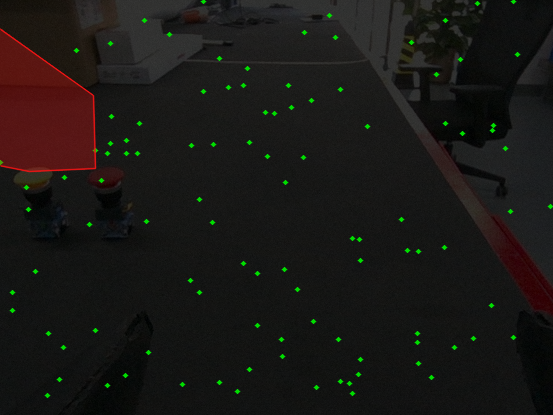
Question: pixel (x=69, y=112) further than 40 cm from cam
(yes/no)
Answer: Yes.

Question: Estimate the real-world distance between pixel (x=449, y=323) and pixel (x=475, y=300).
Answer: 5.0 cm.

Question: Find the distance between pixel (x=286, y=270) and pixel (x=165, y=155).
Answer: 39.1 cm.

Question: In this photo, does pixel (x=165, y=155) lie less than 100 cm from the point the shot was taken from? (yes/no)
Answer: Yes.

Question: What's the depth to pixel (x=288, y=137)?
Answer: 86.4 cm.

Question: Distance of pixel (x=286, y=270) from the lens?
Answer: 48.3 cm.

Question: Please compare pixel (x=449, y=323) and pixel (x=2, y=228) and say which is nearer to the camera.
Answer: Pixel (x=449, y=323).

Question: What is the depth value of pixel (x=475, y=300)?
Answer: 43.9 cm.

